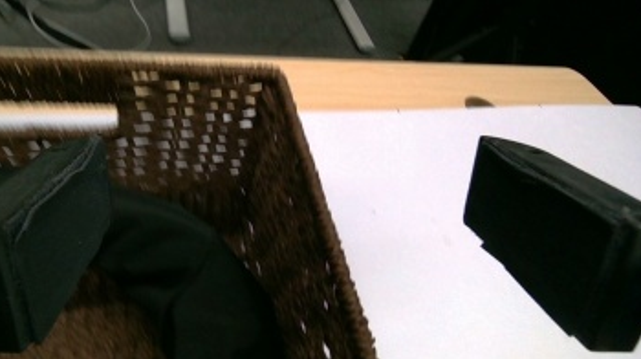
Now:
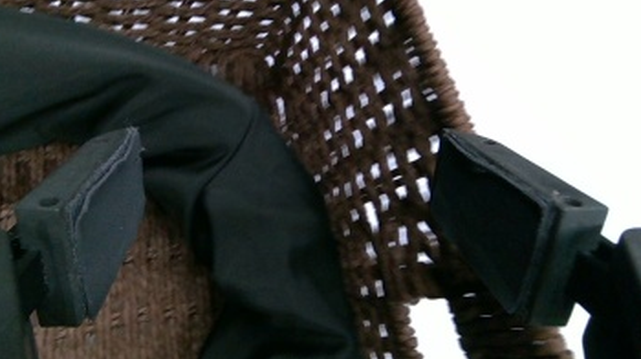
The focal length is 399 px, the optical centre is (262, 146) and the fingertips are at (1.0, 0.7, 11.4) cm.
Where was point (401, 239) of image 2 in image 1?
[326, 351]
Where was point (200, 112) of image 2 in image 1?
[171, 242]
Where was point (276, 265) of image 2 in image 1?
out of view
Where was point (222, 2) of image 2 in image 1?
[201, 153]
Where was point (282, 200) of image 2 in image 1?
[232, 310]
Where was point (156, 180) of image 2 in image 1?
[140, 295]
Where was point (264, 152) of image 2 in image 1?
[220, 272]
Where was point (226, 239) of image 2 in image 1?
[184, 340]
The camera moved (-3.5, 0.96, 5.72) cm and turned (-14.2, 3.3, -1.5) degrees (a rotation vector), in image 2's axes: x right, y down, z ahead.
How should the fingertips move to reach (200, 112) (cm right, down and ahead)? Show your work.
Same point in image 1: (171, 242)
Lens distortion: small
Without the rotation = (171, 242) rotated by (14.2, -3.3, 1.5) degrees = (148, 139)
Parallax in x = 148 - 200 = -52 px
Pixels from centre = 148 - 262 = -114 px
Depth = (focal length · move right - pixels from centre · move ahead) / parallax = (399 · (-3.5) - (-114) · 5.72) / (-52) = (-1396.5 - (-652.08)) / (-52) = -744.42 / (-52) = 14.3 cm
Right of the camera = (x - centre x) · depth / focal length = (200 - 262) · 14.3 / 399 = -2.2 cm
Down from the camera = (y - centre y) · depth / focal length = (112 - 146) · 14.3 / 399 = -1.2 cm
Offset = (right, down, depth) - fingertips = (-2.2, -1.2, 14.3) - (1.0, 0.7, 11.4) = (-3.2, -1.9, 2.9) cm
Between the fingers? no
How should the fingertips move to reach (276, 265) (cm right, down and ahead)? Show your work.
Same point in image 1: out of view, so can't triangulate
Depth ≈ 14.1 cm
Right of the camera = (x - centre x) · depth / focal length = (276 - 262) · 14.1 / 399 = 0.5 cm
Down from the camera = (y - centre y) · depth / focal length = (265 - 146) · 14.1 / 399 = 4.2 cm
Offset = (right, down, depth) - fingertips = (0.5, 4.2, 14.1) - (1.0, 0.7, 11.4) = (-0.5, 3.5, 2.7) cm
Between the fingers? no
